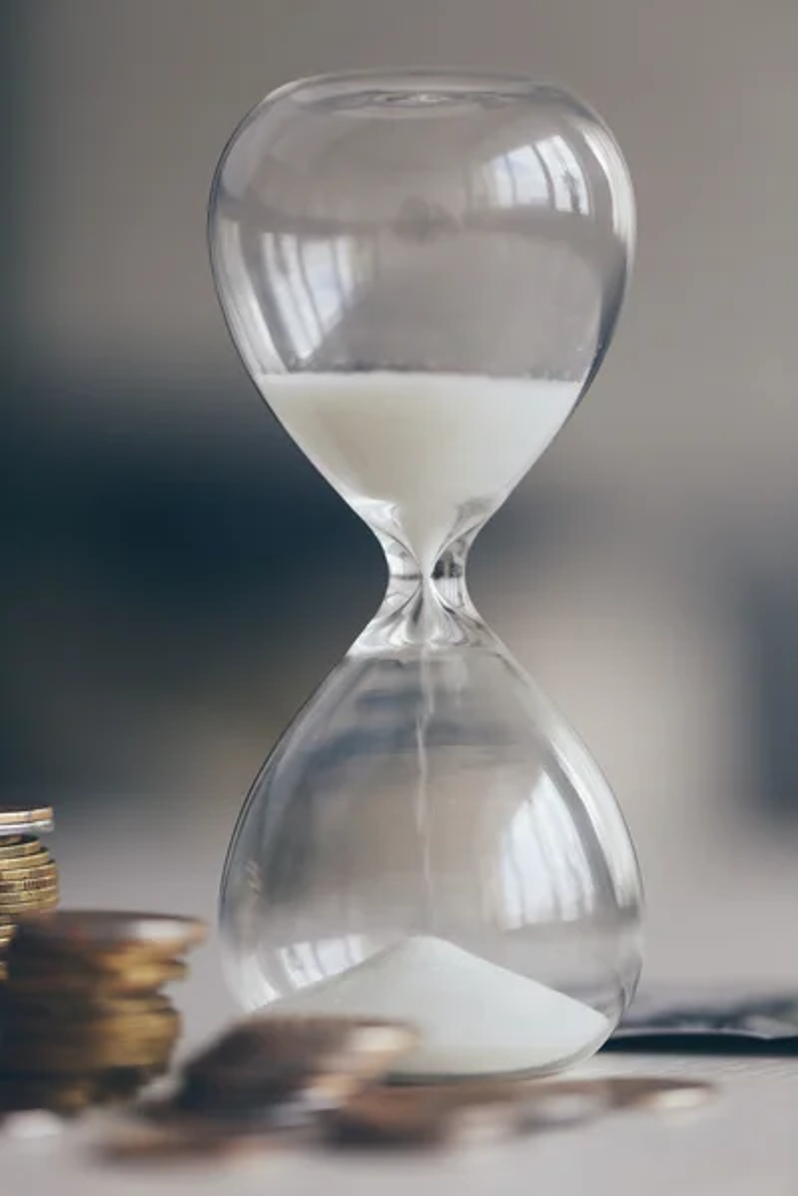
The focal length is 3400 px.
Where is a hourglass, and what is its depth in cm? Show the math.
Pixel: (425, 439)
Endpoints: (409, 72), (441, 1069)
Span in pixels = √((441 − 409)² + (1069 − 72)²) = 998 px
True span ≈ 12.3 cm
Distance = focal length × true span / span in pixels = 3400 × 12.3 / 998 = 41.9 cm
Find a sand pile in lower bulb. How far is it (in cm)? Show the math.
Pixel: (457, 1009)
Endpoints: (274, 1005), (601, 1037)
Span in pixels = √((601 − 274)² + (1037 − 1005)²) = 329 px
True span ≈ 4.0 cm
Distance = focal length × true span / span in pixels = 3400 × 4.0 / 329 = 41.3 cm
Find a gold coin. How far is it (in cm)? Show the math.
Pixel: (120, 931)
Endpoints: (32, 927), (206, 933)
Span in pixels = √((206 − 32)² + (933 − 927)²) = 174 px
True span ≈ 2.3 cm
Distance = focal length × true span / span in pixels = 3400 × 2.3 / 174 = 44.9 cm
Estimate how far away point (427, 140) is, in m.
0.410
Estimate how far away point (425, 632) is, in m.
0.428
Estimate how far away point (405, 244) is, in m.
0.408
